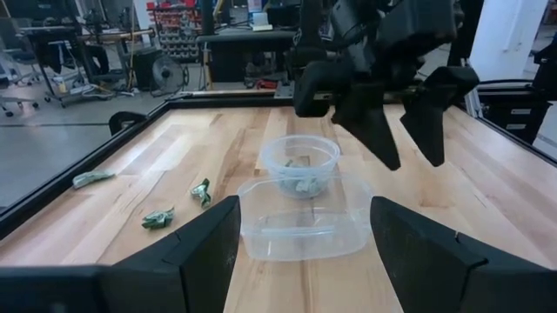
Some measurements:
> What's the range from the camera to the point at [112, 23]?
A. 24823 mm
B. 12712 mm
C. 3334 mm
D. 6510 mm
C.
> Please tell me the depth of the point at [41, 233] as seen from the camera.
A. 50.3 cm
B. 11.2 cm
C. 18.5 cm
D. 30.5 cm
D.
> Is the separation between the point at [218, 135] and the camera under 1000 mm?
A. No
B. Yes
B.
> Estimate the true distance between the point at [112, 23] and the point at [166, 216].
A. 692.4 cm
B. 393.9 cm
B.
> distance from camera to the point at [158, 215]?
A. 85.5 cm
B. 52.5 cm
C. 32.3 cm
C.
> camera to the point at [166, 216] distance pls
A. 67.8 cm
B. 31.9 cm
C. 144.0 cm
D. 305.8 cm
B.
